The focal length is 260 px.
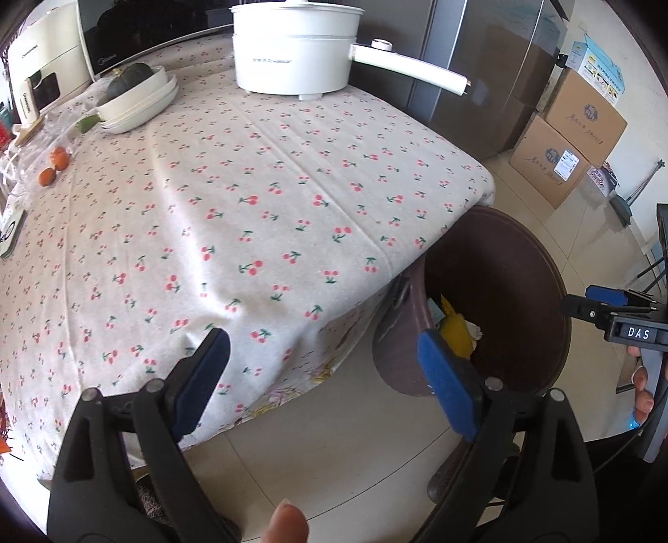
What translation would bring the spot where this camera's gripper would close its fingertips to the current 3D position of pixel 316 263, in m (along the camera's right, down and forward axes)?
(-0.005, -0.034, 0.065)

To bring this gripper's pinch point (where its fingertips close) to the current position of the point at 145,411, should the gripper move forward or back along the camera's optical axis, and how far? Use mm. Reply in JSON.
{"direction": "back", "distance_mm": 79}

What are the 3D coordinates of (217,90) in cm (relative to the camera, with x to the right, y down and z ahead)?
(-20.9, -34.2, 39.2)

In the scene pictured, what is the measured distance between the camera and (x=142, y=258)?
0.201 m

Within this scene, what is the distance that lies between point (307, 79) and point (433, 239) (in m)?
0.321

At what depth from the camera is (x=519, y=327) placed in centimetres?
32.6

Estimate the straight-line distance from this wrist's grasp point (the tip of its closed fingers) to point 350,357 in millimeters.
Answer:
375

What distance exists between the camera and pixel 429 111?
0.442m

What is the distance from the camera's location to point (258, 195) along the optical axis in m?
0.232

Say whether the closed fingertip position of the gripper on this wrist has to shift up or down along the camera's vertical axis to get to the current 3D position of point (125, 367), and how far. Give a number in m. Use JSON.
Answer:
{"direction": "down", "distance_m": 0.049}

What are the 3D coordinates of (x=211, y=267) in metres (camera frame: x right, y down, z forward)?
(-0.086, 0.003, 0.187)

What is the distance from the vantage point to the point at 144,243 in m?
0.210

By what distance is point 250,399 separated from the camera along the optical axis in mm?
186

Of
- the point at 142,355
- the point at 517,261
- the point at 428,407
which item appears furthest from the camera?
the point at 428,407

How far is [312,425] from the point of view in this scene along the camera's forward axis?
1.314 ft

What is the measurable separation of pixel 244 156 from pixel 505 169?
1.098m

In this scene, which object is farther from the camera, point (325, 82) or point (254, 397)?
point (325, 82)

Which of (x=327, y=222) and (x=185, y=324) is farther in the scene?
(x=327, y=222)

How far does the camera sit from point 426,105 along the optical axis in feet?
1.447

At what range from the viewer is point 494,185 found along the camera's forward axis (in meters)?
0.297

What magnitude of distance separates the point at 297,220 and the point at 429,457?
51.1cm

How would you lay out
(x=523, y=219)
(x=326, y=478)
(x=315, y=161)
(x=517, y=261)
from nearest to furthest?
(x=315, y=161), (x=517, y=261), (x=326, y=478), (x=523, y=219)

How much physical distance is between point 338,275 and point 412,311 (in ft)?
0.315

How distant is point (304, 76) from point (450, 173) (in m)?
0.268

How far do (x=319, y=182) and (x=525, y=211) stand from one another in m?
0.910

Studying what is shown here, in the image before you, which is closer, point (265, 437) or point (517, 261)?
point (517, 261)

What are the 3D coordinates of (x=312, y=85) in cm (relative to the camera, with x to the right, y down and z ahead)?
(-1.7, -29.1, 34.8)
